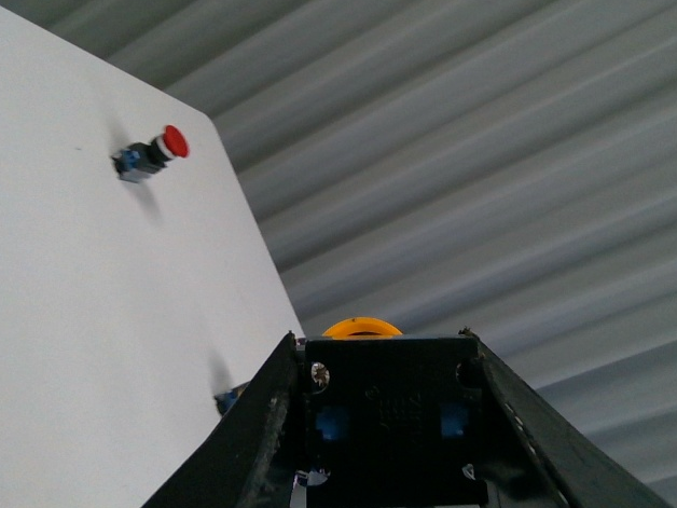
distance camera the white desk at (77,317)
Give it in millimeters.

Around 331 millimeters.

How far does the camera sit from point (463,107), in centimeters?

92.7 centimeters from the camera.

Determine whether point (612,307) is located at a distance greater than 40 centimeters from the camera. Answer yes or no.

Yes

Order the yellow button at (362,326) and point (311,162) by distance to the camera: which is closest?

The yellow button at (362,326), it seems.

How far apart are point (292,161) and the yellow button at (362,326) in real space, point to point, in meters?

Estimated: 0.916 meters.

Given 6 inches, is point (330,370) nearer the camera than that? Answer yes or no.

Yes

